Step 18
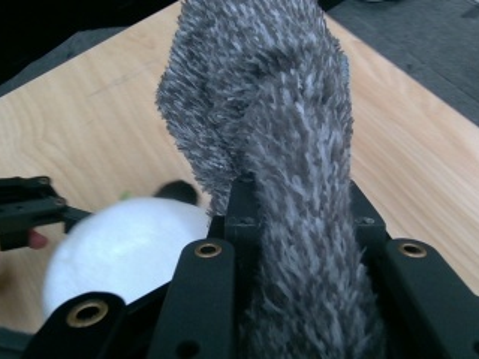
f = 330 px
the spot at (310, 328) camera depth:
7 cm
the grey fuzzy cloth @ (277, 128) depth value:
8 cm
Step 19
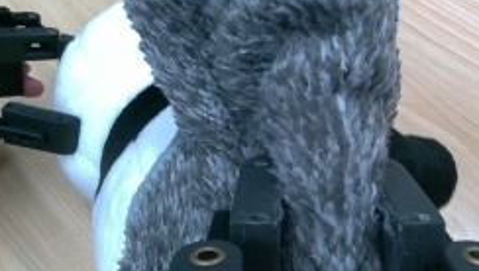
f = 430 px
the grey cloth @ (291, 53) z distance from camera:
9 cm
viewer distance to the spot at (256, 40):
9 cm
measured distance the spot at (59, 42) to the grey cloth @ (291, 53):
25 cm
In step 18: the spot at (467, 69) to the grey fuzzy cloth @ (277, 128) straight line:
138 cm
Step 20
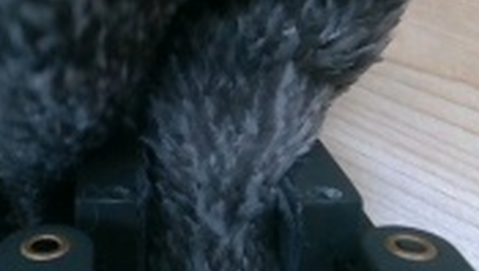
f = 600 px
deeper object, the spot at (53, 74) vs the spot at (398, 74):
the spot at (398, 74)
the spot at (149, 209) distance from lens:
8 cm
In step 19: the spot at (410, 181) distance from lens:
9 cm
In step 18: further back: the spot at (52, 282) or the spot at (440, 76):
the spot at (440, 76)
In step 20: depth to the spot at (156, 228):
8 cm
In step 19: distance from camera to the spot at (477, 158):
27 cm
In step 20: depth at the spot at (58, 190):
8 cm
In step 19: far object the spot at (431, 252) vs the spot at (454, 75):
the spot at (454, 75)
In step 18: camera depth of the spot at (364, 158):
31 cm
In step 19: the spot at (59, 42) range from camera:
30 cm
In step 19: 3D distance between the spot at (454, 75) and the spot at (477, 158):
7 cm
